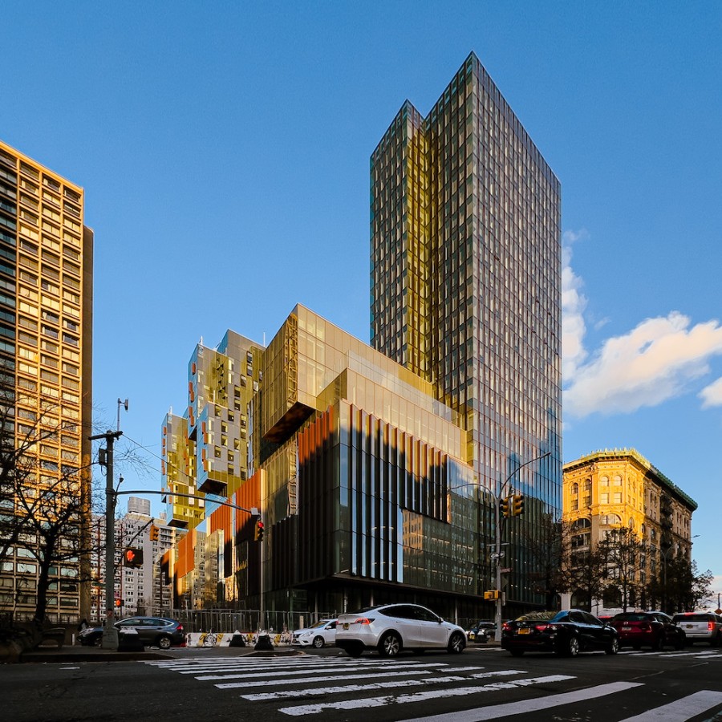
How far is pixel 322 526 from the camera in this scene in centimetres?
5756

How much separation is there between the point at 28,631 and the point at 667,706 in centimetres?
1838

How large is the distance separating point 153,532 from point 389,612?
2311 cm

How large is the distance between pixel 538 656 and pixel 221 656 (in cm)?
883

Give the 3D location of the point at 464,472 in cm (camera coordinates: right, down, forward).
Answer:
(1021, 1100, 7544)

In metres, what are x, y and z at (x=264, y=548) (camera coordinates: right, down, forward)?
(-9.23, 17.89, 72.75)

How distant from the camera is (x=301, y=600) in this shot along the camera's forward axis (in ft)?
206

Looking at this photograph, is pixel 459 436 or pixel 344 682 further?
pixel 459 436

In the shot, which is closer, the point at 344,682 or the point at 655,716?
the point at 655,716

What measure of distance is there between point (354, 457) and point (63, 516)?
989 inches

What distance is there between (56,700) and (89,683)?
1.87m

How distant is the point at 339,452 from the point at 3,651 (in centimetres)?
3881

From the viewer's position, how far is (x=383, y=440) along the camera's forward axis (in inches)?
2443

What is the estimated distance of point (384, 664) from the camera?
1555cm

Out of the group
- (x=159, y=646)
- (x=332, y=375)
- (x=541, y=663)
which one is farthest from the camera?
(x=332, y=375)

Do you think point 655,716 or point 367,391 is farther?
point 367,391

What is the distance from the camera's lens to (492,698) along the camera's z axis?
10141 millimetres

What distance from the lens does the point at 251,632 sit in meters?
41.7

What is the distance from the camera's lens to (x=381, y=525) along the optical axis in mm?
60031

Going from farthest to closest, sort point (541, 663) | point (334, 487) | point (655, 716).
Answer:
1. point (334, 487)
2. point (541, 663)
3. point (655, 716)

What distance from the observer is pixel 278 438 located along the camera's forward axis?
7262cm

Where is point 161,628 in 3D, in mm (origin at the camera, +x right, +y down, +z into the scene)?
(-9167, 12302, 35031)

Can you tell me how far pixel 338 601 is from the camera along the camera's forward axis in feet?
195
